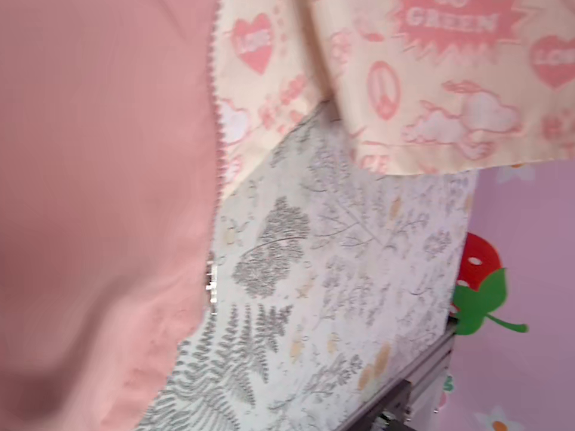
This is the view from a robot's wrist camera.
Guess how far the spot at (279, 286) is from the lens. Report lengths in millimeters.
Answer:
264mm
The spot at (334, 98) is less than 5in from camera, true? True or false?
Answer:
false
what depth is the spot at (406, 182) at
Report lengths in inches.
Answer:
16.2in
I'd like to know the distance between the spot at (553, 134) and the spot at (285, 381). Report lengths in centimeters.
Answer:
21.7cm
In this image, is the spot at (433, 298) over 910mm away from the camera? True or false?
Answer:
false
